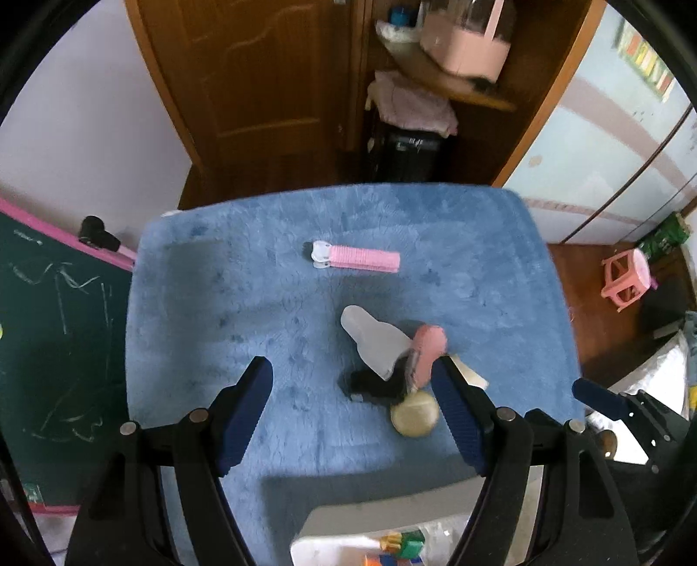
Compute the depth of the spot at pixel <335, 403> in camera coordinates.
10.7 in
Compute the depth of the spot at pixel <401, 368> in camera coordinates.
10.4 in
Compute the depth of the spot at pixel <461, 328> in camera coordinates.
11.9 in
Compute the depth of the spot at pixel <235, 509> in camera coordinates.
8.5 in
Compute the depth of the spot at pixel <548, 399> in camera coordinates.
10.7 in
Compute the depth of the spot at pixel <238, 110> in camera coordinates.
36.3 in
